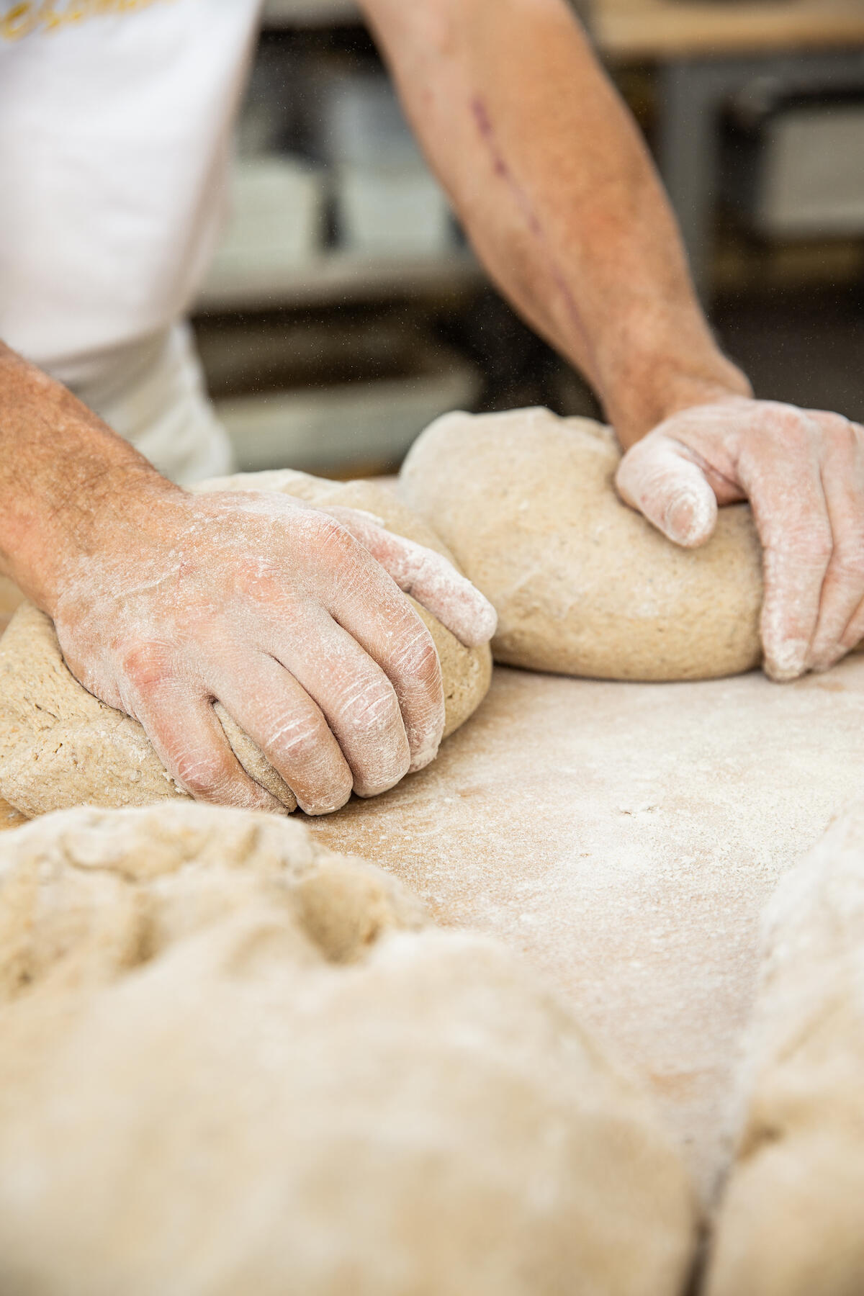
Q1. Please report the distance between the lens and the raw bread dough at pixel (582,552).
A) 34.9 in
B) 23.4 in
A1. A)

